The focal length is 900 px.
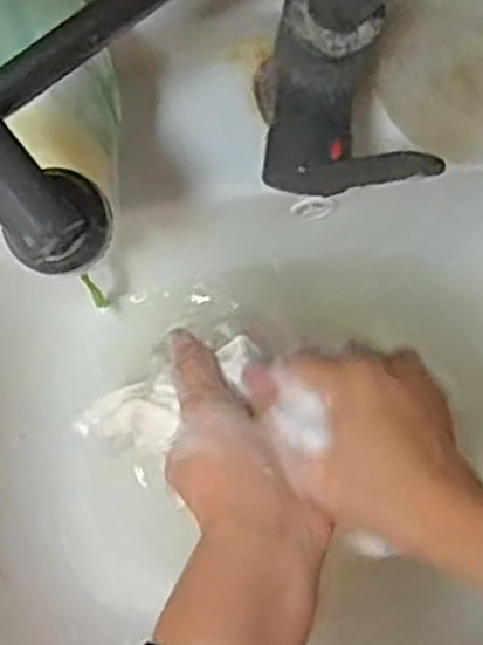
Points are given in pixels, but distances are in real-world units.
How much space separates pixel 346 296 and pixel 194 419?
22.6cm

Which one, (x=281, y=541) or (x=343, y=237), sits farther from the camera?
(x=343, y=237)

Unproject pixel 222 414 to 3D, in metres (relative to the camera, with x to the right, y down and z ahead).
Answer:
(-0.009, 0.042, 0.413)

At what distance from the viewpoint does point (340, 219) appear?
1.991ft

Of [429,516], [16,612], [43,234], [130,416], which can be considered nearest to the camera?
[43,234]

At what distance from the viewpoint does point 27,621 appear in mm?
513

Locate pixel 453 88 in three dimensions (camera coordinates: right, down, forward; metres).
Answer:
(0.121, -0.134, 0.518)

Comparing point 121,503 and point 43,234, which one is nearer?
point 43,234

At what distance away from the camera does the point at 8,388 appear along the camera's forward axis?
54.8cm

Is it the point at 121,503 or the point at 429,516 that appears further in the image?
the point at 121,503

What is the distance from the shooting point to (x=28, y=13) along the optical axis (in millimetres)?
453

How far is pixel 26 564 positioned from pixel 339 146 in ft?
0.982

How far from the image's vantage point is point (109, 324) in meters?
0.606

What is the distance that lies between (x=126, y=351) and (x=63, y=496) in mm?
108

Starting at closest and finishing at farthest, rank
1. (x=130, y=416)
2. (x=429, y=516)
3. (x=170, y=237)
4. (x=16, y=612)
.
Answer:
1. (x=429, y=516)
2. (x=130, y=416)
3. (x=16, y=612)
4. (x=170, y=237)

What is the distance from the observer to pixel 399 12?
1.619 feet

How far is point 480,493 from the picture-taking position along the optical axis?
15.18 inches

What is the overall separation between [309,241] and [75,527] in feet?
0.792

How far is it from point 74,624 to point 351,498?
0.232 meters

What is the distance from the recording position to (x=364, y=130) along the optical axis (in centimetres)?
54.4

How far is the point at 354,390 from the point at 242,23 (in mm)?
249

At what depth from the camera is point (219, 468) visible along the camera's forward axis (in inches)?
15.82

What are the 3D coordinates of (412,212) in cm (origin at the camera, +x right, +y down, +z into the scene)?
(11.3, -7.3, 60.1)
